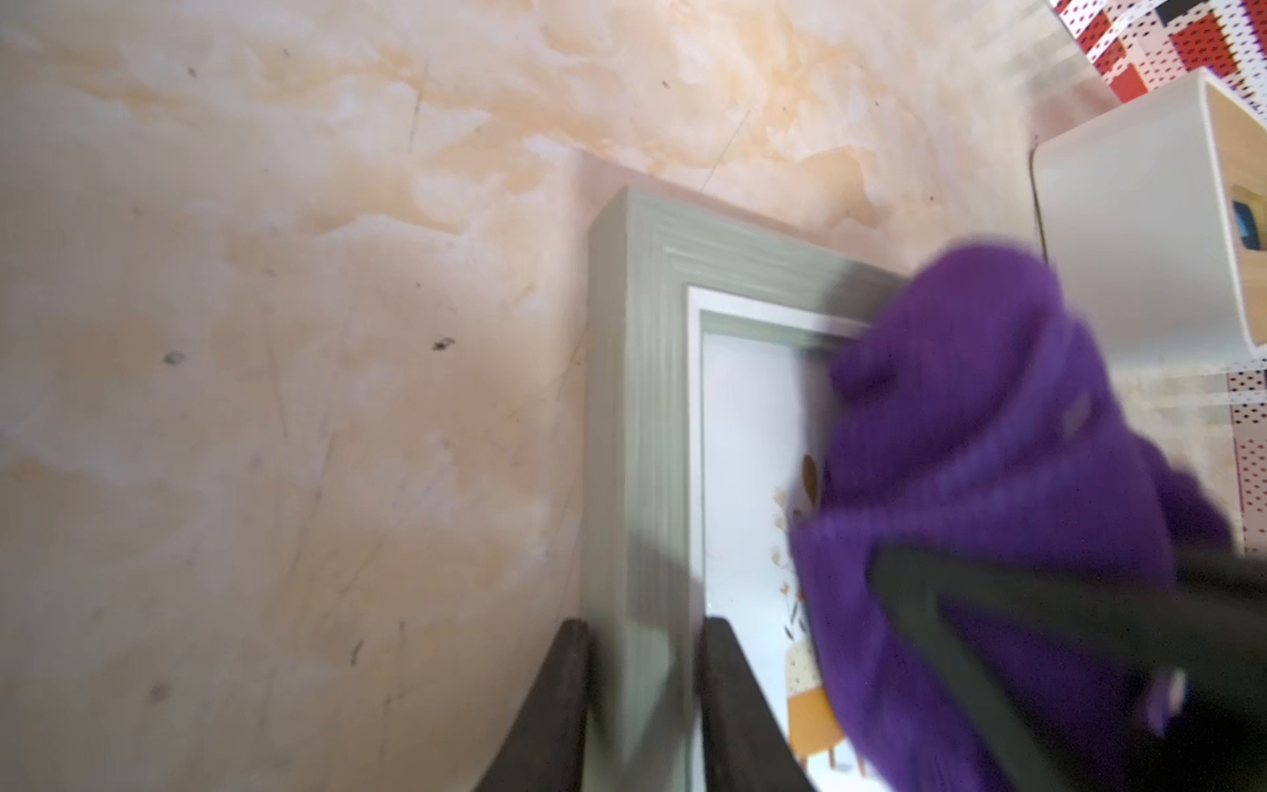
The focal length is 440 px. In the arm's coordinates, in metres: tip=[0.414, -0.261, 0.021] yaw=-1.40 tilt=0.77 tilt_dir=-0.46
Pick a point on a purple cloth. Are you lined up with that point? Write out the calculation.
Purple cloth: at (987, 460)
Spot straight below the gripper: (636, 641)
Error right in the picture ~ 0.066 m
Error up in the picture ~ 0.035 m
Picture right, in the arm's axes = (cos(yaw), sin(yaw)) = (cos(-1.40), sin(-1.40)) = (0.170, -0.985)
Picture up, in the arm's axes = (-sin(yaw), cos(yaw)) = (0.985, 0.170)
Move = error right * picture right + error up * picture up = 0.066 * (0.170, -0.985) + 0.035 * (0.985, 0.170) = (0.046, -0.059) m
New position = tip + move = (0.414, -0.261) + (0.046, -0.059) = (0.460, -0.320) m
Length of the move = sqrt(0.046**2 + (-0.059)**2) = 0.075 m
Lined up (within 0.02 m)? 0.075 >= 0.02, so no
